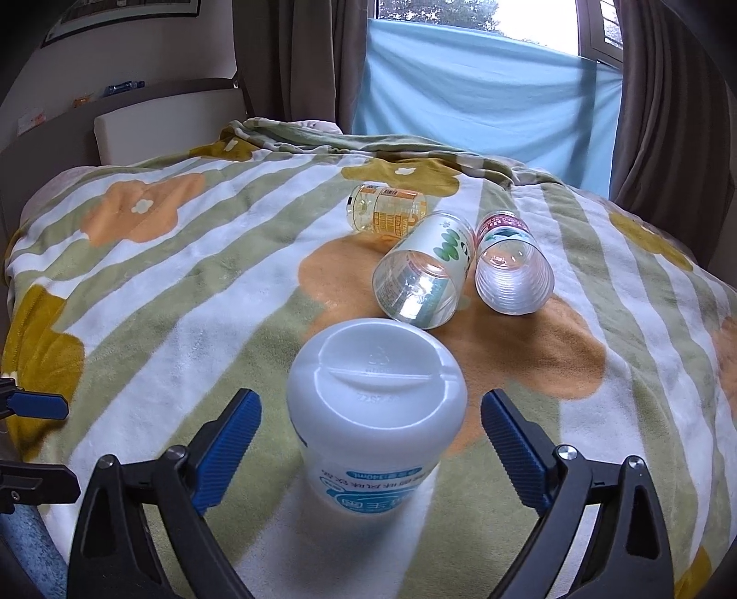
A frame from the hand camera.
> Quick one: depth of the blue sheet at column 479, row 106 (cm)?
76.7
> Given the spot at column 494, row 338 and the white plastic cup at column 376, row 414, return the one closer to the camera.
white plastic cup at column 376, row 414
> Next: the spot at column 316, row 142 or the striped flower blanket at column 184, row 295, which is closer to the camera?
striped flower blanket at column 184, row 295
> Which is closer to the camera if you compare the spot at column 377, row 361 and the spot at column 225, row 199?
spot at column 377, row 361
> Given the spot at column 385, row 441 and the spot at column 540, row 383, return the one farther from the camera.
spot at column 540, row 383
